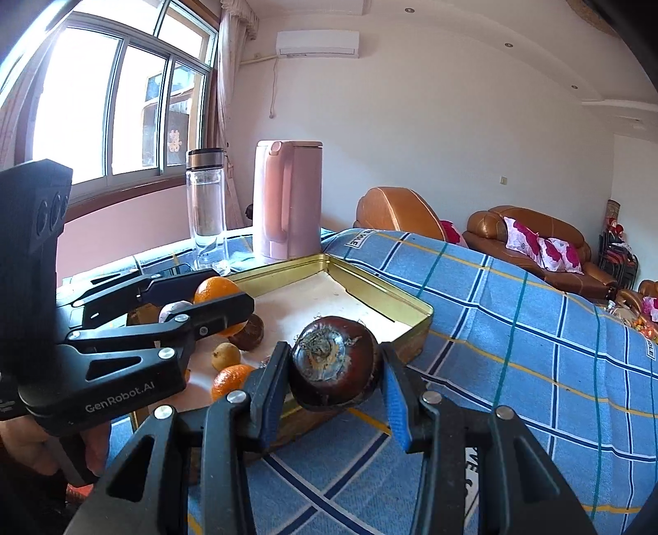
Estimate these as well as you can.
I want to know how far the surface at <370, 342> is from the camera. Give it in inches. 4.0 inches
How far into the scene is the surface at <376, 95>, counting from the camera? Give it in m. 1.904 metres
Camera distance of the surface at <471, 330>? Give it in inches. 11.5 inches
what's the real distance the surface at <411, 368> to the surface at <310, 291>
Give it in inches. 6.9 inches
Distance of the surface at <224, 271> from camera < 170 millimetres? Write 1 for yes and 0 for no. 0
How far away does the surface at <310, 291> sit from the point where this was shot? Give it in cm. 35.0 centimetres
